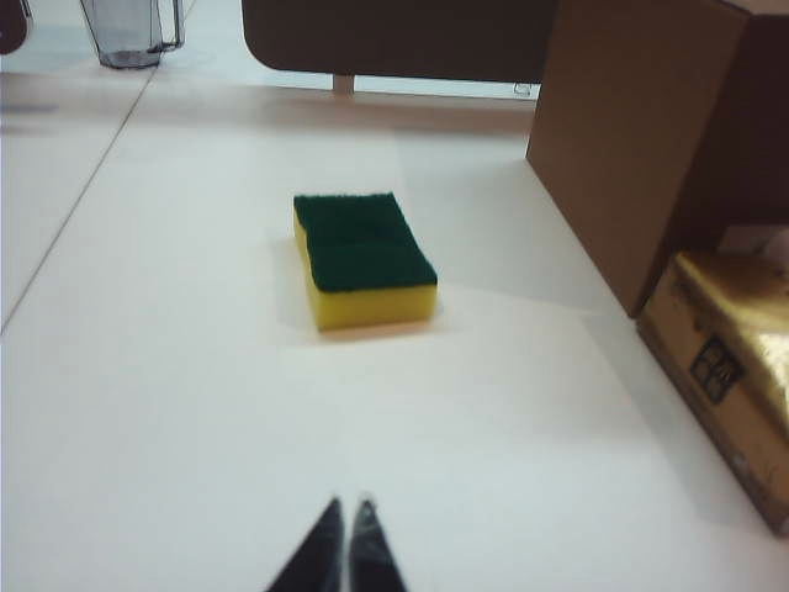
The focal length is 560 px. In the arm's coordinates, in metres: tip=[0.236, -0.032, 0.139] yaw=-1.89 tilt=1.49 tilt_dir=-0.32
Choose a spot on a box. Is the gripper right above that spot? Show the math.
Box: at (658, 151)
Spot straight below the gripper: below the picture
Error right in the picture ≈ 0.148 m
Error up in the picture ≈ 0.253 m
Picture right, in the arm's axes = (cos(yaw), sin(yaw)) = (cos(-1.89), sin(-1.89)) = (-0.314, -0.949)
Picture up, in the arm's axes = (-sin(yaw), cos(yaw)) = (0.949, -0.314)
Move = error right * picture right + error up * picture up = 0.148 * (-0.314, -0.949) + 0.253 * (0.949, -0.314) = (0.194, -0.220) m
Target = tip + move = (0.236, -0.032) + (0.194, -0.220) = (0.430, -0.252) m
Length of the move = sqrt(0.194^2 + (-0.220)^2) = 0.293 m
Lined up (within 0.02 m)? 0.293 >= 0.02, so no
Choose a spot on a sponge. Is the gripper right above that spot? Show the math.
Sponge: at (371, 276)
Spot straight below the gripper: below the picture
Error right in the picture ≈ -0.008 m
Error up in the picture ≈ 0.207 m
Picture right, in the arm's axes = (cos(yaw), sin(yaw)) = (cos(-1.89), sin(-1.89)) = (-0.314, -0.949)
Picture up, in the arm's axes = (-sin(yaw), cos(yaw)) = (0.949, -0.314)
Move = error right * picture right + error up * picture up = -0.008 * (-0.314, -0.949) + 0.207 * (0.949, -0.314) = (0.199, -0.057) m
Target = tip + move = (0.236, -0.032) + (0.199, -0.057) = (0.435, -0.089) m
Length of the move = sqrt(0.199^2 + (-0.057)^2) = 0.207 m
Lined up (within 0.02 m)? 0.207 >= 0.02, so no
